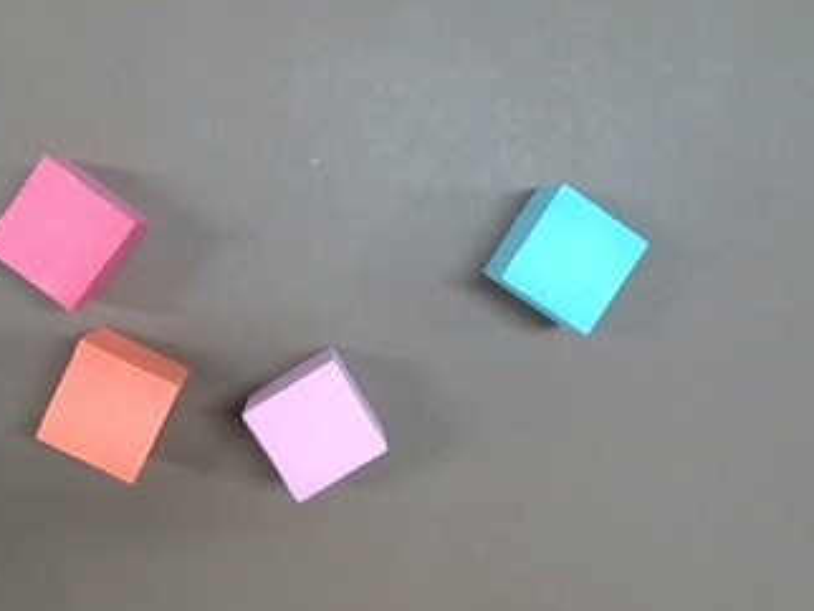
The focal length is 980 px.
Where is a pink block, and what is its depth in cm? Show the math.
Pixel: (66, 231)
Edges: (29, 282), (101, 184)
Size in the image = sqrt((101 - 29)^2 + (282 - 184)^2) = 122 px
Actual size ≈ 6.5 cm
Distance = focal length * actual size / size in the image = 980 * 6.5 / 122 = 52.2 cm
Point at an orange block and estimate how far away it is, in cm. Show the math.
Pixel: (117, 392)
Edges: (83, 459), (140, 344)
Size in the image = sqrt((140 - 83)^2 + (459 - 344)^2) = 128 px
Actual size ≈ 7.3 cm
Distance = focal length * actual size / size in the image = 980 * 7.3 / 128 = 55.9 cm
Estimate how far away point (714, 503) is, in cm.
61.7
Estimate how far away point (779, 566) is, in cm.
62.6
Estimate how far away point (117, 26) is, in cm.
55.8
